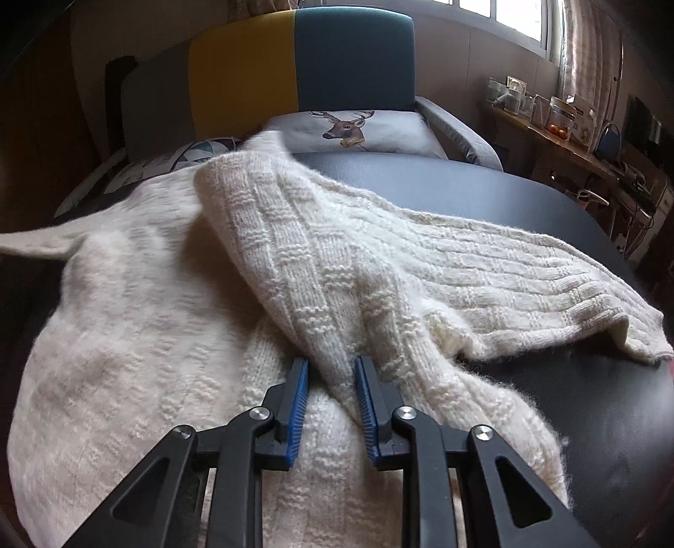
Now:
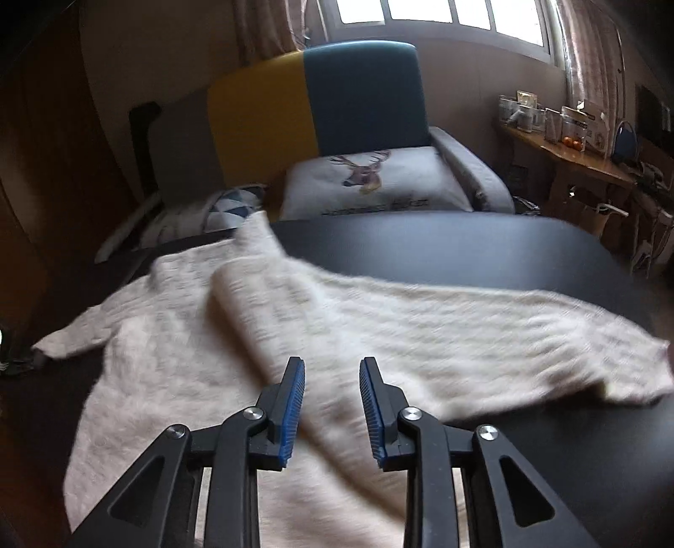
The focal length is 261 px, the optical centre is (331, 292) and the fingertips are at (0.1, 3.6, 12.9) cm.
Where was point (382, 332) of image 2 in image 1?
[403, 248]
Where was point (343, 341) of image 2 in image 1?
[360, 248]
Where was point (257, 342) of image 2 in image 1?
[249, 250]
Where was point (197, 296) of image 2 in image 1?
[187, 211]
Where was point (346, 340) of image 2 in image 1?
[364, 248]
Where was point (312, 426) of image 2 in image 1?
[320, 355]
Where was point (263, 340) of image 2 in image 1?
[256, 246]
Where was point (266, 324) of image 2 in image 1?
[258, 227]
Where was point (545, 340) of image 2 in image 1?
[566, 278]
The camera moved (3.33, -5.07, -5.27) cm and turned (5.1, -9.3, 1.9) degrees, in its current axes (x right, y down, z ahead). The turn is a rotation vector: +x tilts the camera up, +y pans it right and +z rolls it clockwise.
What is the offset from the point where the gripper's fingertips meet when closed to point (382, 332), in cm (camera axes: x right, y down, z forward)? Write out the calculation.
In image 1: (403, 248)
Lens distortion: small
Corrected for the turn = (403, 248) rotated by (-5.1, 9.3, -1.9) degrees = (449, 267)
Disparity in x = 449 - 382 = 67 px
Pixels from centre = 449 - 331 = 118 px
Depth = (focal length · move right - pixels from centre · move ahead) / disparity = (261 · 3.33 - 118 · (-5.27)) / 67 = (869.13 - (-621.86)) / 67 = 1490.99 / 67 = 22.3 cm
Right of the camera = (x - centre x) · depth / focal length = (382 - 331) · 22.3 / 261 = 4.4 cm
Down from the camera = (y - centre y) · depth / focal length = (332 - 292) · 22.3 / 261 = 3.4 cm
Offset = (right, down, depth) - fingertips = (4.4, 3.4, 22.3) - (0.1, 3.6, 12.9) = (4.3, -0.2, 9.4) cm
Between the fingers? no
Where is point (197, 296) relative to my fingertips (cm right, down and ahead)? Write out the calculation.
In image 1: (187, 211)
Lens distortion: too large to triangulate
Depth ≈ 31.3 cm
Right of the camera ≈ -17.8 cm
Down from the camera ≈ 0.5 cm
Offset = (right, down, depth) - fingertips = (-17.8, 0.5, 31.3) - (0.1, 3.6, 12.9) = (-17.9, -3.1, 18.4) cm
Between the fingers? no
